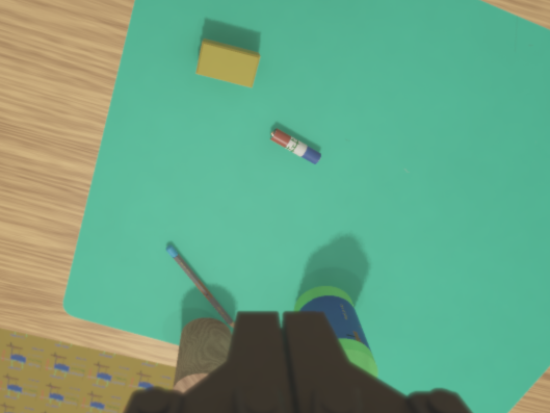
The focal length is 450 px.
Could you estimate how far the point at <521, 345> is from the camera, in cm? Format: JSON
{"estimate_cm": 49.7}
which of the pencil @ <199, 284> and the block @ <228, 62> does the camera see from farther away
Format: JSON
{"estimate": "pencil"}
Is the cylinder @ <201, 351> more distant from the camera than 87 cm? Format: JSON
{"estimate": false}
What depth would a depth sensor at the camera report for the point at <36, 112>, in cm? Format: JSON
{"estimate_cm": 34.5}
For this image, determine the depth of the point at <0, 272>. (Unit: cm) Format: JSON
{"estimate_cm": 40.5}
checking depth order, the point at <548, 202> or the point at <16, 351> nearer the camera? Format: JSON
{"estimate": "point at <548, 202>"}
